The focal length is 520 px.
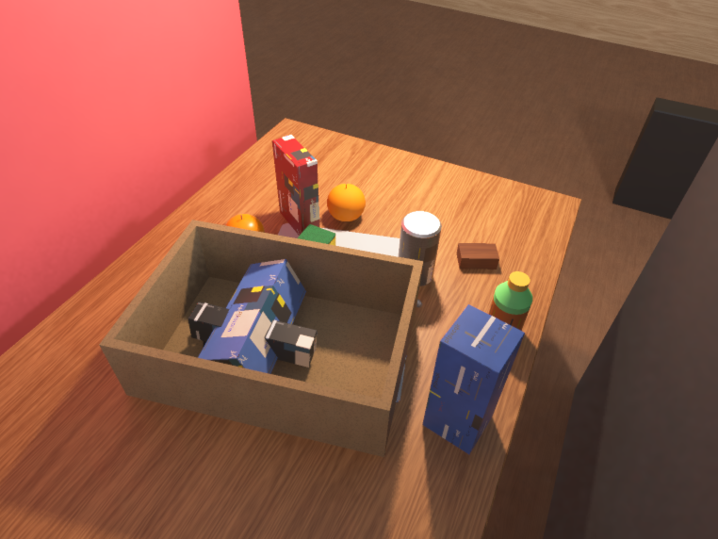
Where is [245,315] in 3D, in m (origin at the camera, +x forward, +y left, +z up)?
(0.750, 0.163, -0.066)

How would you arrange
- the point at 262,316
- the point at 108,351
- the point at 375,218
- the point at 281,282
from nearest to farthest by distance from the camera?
the point at 108,351 → the point at 262,316 → the point at 281,282 → the point at 375,218

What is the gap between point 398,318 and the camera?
0.863 metres

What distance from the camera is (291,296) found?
82.2 cm

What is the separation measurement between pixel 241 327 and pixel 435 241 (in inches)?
13.24

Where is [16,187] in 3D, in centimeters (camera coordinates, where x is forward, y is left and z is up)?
(84.6, 55.5, 13.4)

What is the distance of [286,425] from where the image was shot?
27.55 inches

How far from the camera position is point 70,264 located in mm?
995

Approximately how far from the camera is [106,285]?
90.6 centimetres

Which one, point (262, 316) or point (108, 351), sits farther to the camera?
point (262, 316)

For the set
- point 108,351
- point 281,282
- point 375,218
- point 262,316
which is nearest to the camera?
point 108,351

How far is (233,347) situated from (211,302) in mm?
195

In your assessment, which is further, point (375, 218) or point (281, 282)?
point (375, 218)

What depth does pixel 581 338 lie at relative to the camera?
5.372 feet

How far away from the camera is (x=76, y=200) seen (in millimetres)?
961

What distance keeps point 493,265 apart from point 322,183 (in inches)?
16.26

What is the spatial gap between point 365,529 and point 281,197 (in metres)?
0.611

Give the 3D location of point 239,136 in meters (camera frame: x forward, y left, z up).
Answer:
(1.358, 0.311, 0.348)

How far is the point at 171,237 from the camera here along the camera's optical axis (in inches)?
39.21

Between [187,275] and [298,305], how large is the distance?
0.608 feet

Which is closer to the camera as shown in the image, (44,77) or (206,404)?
(206,404)

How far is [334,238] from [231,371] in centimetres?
38.5

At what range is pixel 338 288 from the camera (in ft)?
2.824
